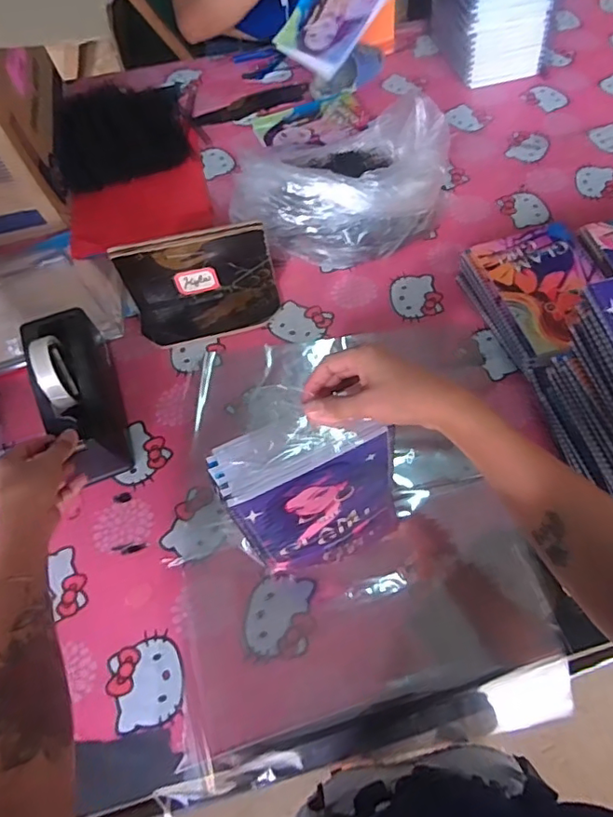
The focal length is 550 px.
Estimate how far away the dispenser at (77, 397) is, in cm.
66.3
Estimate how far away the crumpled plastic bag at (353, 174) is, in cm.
82.9
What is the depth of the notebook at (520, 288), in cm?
73.6
